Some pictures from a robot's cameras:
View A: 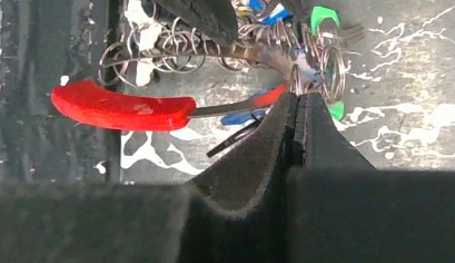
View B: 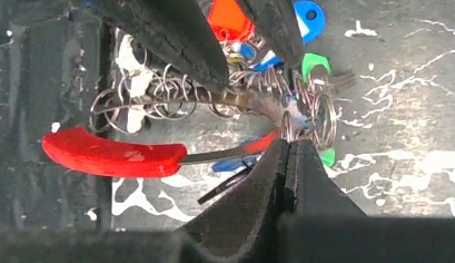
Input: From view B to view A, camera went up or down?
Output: down
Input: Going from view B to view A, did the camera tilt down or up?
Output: down
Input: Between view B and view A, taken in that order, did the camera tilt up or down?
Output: down
